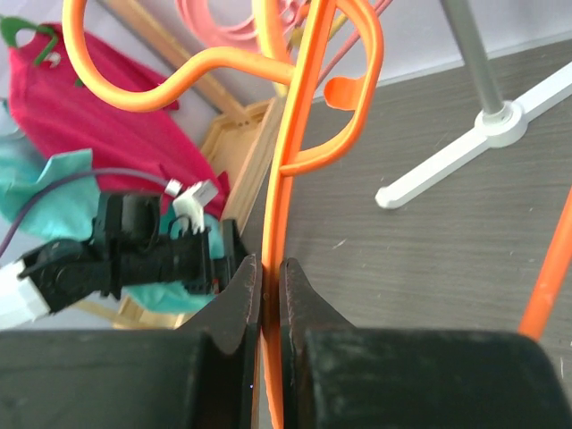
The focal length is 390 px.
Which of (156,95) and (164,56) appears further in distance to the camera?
(164,56)

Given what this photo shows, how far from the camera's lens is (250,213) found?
0.78 metres

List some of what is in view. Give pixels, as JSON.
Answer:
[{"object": "orange hanger", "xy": [295, 134]}]

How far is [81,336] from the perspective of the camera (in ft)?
0.11

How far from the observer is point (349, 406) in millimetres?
30

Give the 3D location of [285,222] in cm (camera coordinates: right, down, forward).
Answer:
(0.0, 0.3, 12.9)

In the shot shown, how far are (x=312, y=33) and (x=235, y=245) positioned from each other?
0.42 metres

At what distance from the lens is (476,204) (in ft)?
1.61

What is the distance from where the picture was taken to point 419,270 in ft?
1.62

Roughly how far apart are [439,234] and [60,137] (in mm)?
513

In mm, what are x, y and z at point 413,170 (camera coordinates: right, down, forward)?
(181, -63, 553)

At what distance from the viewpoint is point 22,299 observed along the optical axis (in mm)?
384

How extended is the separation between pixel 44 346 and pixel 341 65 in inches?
30.67

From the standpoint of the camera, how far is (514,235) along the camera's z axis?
44.2 cm

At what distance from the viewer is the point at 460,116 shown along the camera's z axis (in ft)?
1.88

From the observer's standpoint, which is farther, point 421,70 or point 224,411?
point 421,70

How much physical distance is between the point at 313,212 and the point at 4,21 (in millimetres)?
565

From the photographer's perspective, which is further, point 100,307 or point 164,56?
point 164,56
